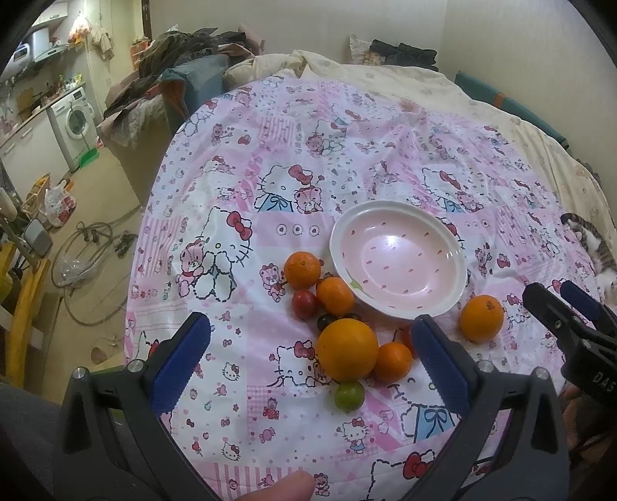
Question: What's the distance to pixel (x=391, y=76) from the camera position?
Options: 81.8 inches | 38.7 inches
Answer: 38.7 inches

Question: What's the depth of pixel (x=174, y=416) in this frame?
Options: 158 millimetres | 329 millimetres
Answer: 158 millimetres

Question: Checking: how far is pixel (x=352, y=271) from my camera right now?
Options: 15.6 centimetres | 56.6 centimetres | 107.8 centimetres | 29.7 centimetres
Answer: 29.7 centimetres

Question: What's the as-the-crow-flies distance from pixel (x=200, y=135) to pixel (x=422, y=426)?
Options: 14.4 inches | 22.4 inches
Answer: 22.4 inches

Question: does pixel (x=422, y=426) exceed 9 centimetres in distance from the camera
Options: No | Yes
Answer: Yes

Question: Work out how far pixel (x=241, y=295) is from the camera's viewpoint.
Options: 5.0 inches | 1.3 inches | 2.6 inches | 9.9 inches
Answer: 9.9 inches

